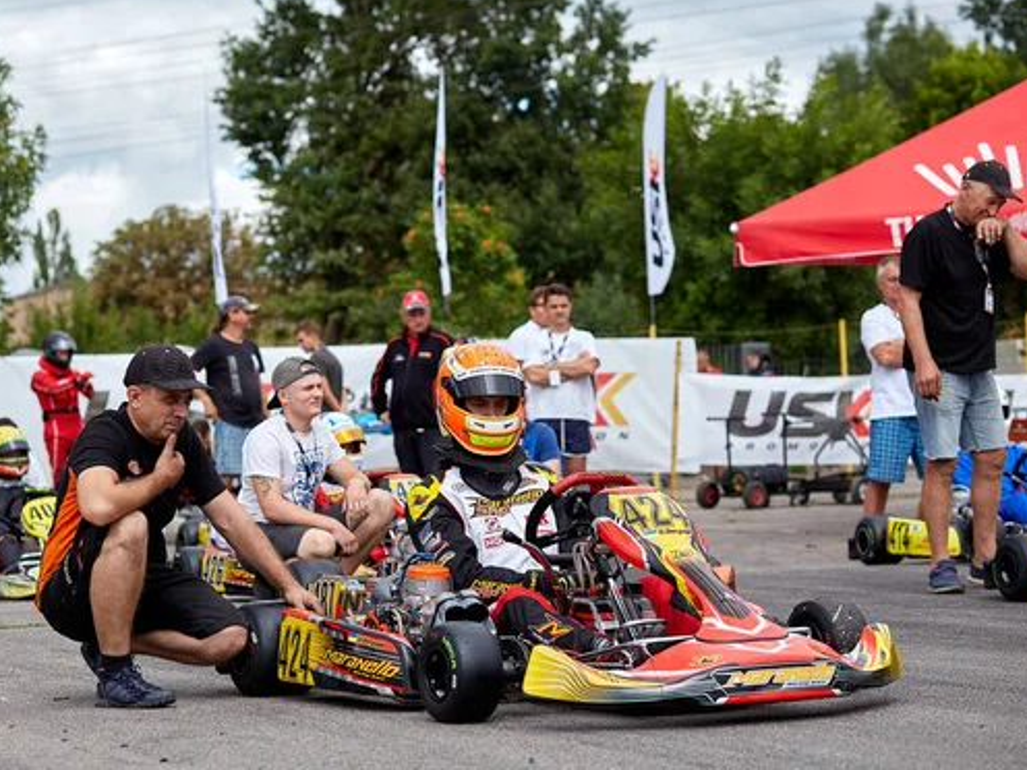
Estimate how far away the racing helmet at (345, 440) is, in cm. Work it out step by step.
Endpoints: (325, 412), (361, 467)
True span ≈ 40.8 cm
Span in the image = √((361 - 325)² + (467 - 412)²) = 66 px
Focal length ≈ 1890 px
Depth = focal length · true span / span in the image = 1890 · 40.8 / 66 = 1168.4 cm
